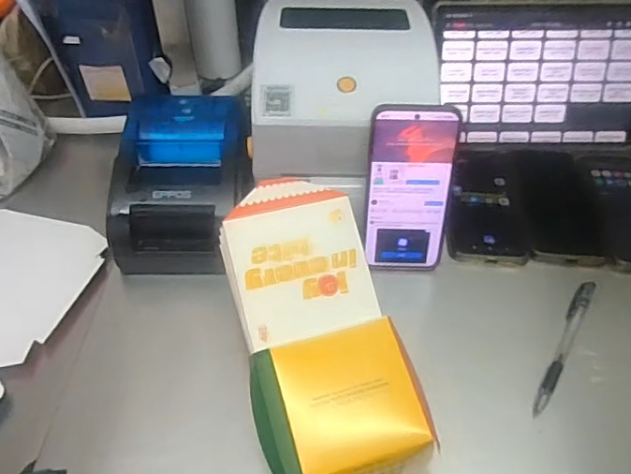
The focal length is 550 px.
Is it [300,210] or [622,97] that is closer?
[300,210]

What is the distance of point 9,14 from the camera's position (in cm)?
71.9

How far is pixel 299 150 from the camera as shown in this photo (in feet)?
1.658

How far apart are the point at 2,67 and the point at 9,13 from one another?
15.2 centimetres

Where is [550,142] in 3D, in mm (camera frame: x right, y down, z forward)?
(288, -115, 675)

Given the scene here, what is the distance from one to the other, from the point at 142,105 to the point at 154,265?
6.35 inches

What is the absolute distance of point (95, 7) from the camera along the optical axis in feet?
2.067

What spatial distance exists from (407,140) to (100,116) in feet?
1.586

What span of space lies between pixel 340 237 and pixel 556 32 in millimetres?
384

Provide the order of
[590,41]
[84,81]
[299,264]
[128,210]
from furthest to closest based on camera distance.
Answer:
[84,81]
[590,41]
[128,210]
[299,264]

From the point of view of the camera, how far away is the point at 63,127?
0.715m

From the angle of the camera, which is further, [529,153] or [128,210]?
[529,153]

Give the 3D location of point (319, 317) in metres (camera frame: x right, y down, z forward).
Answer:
(0.003, 0.064, 0.442)

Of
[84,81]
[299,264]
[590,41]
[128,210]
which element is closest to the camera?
[299,264]

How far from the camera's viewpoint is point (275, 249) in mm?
440

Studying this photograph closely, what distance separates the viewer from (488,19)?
2.050 feet

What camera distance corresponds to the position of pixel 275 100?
485 millimetres

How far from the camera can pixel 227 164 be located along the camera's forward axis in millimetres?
521

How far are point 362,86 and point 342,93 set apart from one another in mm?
19

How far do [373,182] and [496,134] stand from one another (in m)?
0.252

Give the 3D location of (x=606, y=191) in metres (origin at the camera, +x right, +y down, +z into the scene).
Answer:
(0.328, -0.051, 0.622)

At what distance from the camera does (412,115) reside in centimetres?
46.6

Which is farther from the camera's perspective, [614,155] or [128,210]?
[614,155]
